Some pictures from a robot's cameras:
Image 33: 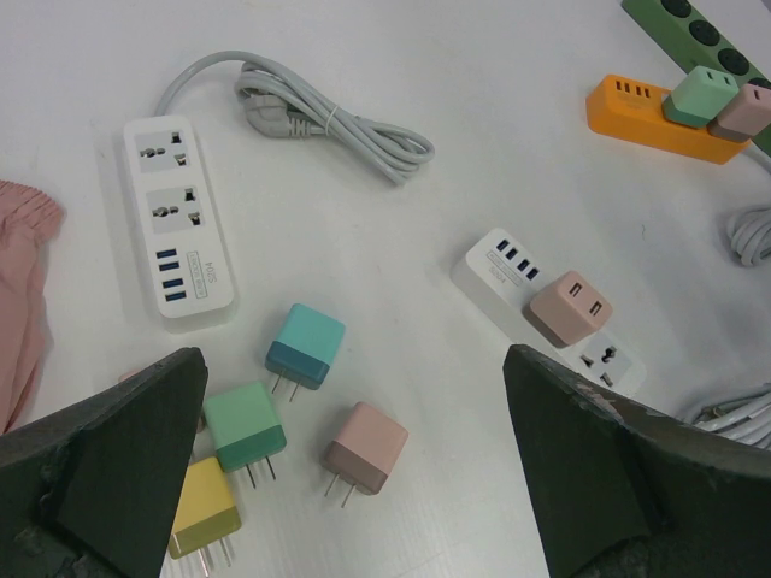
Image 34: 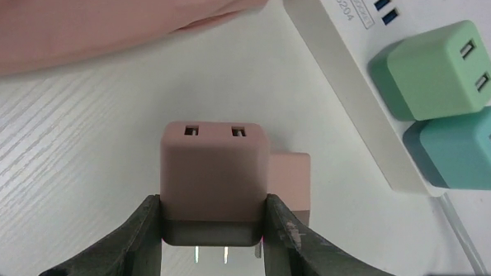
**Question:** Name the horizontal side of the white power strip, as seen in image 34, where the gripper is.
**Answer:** left

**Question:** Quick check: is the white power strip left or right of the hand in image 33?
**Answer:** left

